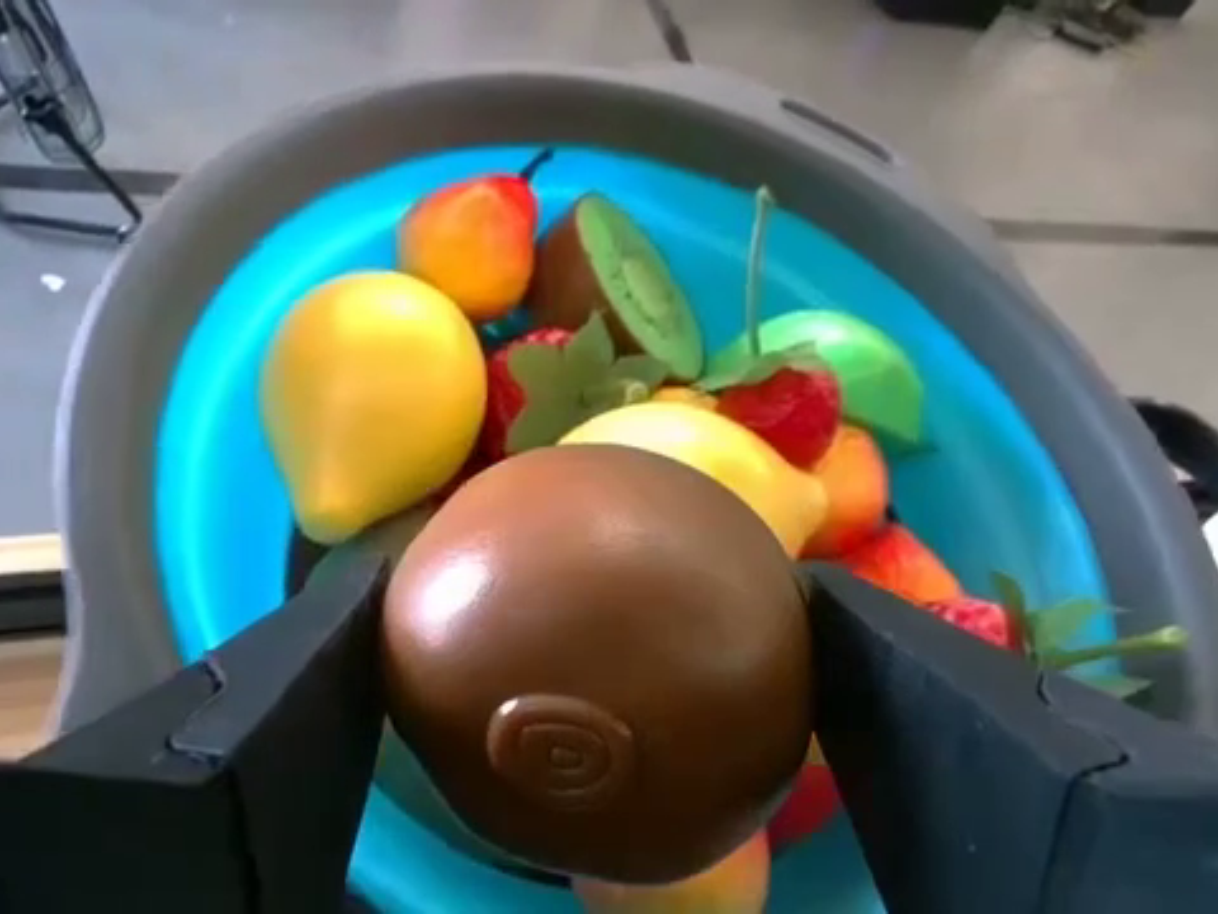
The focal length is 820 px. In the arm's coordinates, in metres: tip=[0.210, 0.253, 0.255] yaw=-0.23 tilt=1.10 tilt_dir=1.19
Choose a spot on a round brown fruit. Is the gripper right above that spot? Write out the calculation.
Round brown fruit: pixel (597, 658)
Going straight down, the gripper lands at: (588, 606)
Error right in the image: about -0.008 m
Error up in the image: about -0.019 m
Image right, in the arm's axes = (cos(yaw), sin(yaw)) = (cos(-0.23), sin(-0.23)) = (0.974, -0.228)
Image up, in the arm's axes = (-sin(yaw), cos(yaw)) = (0.228, 0.974)
Move = error right * image right + error up * image up = -0.008 * (0.974, -0.228) + (-0.019) * (0.228, 0.974) = (-0.012, -0.017) m
Goal = tip + move = (0.210, 0.253) + (-0.012, -0.017) = (0.198, 0.236) m
Distance to move = sqrt((-0.012)^2 + (-0.017)^2) = 0.021 m
Lined up (within 0.02 m)? 0.021 >= 0.02, so no
